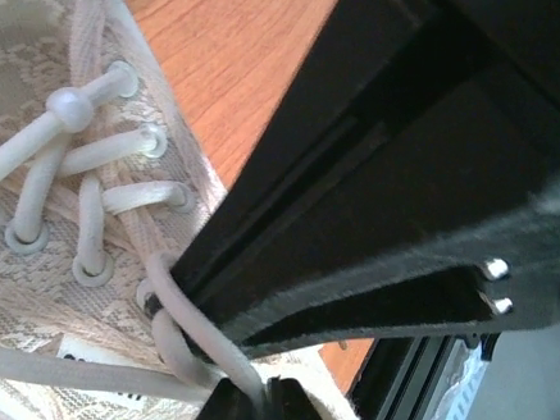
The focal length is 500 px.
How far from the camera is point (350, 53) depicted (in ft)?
0.26

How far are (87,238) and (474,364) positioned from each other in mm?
383

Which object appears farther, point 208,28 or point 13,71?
point 208,28

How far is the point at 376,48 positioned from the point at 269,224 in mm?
33

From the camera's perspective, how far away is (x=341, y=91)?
0.08m

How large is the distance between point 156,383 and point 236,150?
13.6cm

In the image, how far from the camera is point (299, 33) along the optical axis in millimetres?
244

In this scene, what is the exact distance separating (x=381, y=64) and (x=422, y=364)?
320mm

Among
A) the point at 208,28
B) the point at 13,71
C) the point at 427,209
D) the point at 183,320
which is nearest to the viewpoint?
the point at 427,209

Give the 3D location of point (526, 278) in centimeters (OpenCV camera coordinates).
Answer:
(3.7, 1.0, 7.7)

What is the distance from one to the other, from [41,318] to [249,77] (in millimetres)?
147

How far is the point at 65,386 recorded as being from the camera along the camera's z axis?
0.09 m

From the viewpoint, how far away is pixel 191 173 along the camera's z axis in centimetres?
13.1

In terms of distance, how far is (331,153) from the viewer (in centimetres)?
8.0

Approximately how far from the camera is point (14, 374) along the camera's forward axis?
89 millimetres

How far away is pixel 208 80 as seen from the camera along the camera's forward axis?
0.20 metres

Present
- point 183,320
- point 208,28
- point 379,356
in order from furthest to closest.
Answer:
point 379,356 > point 208,28 > point 183,320

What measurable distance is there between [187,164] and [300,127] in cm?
5.7

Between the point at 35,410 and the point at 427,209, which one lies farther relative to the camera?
the point at 35,410

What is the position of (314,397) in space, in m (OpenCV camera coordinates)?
(0.010, 0.054, 0.143)

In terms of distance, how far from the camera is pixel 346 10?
0.261 ft

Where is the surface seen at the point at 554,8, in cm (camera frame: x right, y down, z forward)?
(3.3, -2.5, 6.3)

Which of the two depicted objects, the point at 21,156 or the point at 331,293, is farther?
the point at 21,156
